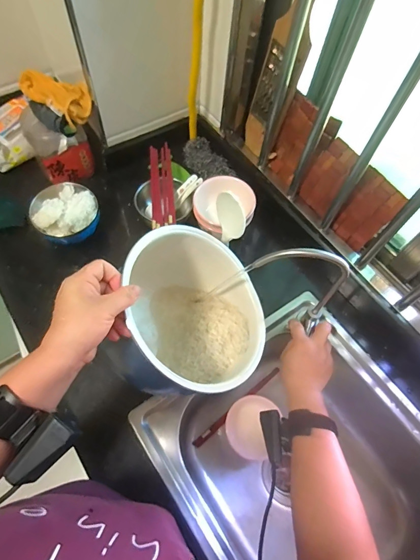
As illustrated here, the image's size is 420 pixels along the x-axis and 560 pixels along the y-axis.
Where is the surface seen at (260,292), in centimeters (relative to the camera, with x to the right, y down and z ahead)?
(12.7, 3.3, 86.4)

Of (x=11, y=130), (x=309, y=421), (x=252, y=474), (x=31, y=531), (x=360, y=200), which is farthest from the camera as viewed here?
(x=11, y=130)

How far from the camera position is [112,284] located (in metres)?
0.394

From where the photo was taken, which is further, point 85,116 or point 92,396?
point 85,116

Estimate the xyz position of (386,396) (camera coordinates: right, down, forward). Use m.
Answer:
(0.312, 0.206, 0.603)

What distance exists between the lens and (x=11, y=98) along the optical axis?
77.5cm

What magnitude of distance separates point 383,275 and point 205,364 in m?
0.395

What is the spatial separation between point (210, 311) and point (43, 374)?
0.290 metres

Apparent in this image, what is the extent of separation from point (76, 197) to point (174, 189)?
0.188m

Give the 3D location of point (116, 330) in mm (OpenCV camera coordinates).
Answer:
(-104, 56, 379)

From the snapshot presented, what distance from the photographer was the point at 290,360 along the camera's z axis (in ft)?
1.766

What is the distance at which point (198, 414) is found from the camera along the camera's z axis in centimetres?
70.5

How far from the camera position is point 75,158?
0.708 meters

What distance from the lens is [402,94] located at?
42.0cm

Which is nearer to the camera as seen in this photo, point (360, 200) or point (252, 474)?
point (360, 200)

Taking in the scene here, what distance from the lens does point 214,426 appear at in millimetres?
704

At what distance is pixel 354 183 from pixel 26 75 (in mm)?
621

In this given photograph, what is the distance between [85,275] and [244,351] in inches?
10.30

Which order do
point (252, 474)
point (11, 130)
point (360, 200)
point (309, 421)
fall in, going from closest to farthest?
point (309, 421)
point (360, 200)
point (252, 474)
point (11, 130)

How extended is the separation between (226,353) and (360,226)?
340 millimetres

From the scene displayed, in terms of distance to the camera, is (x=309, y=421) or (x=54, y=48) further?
(x=54, y=48)

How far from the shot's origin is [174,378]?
398mm

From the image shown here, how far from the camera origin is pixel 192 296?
1.968 feet
